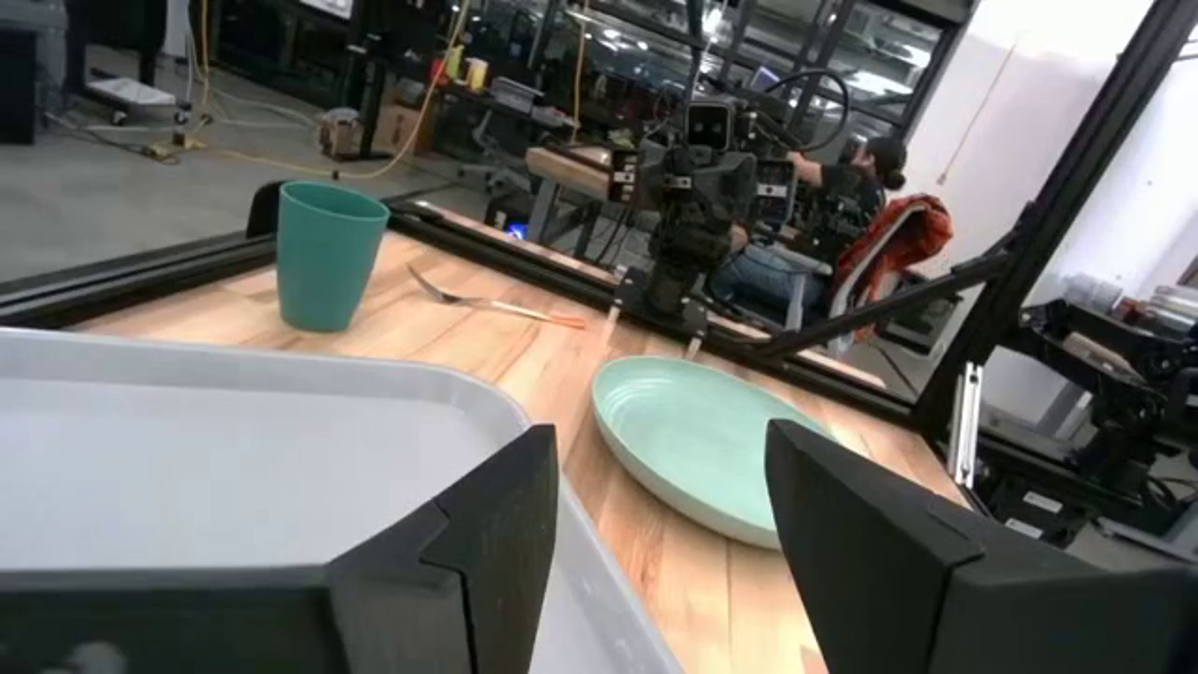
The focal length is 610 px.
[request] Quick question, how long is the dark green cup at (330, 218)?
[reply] about 11.8 centimetres
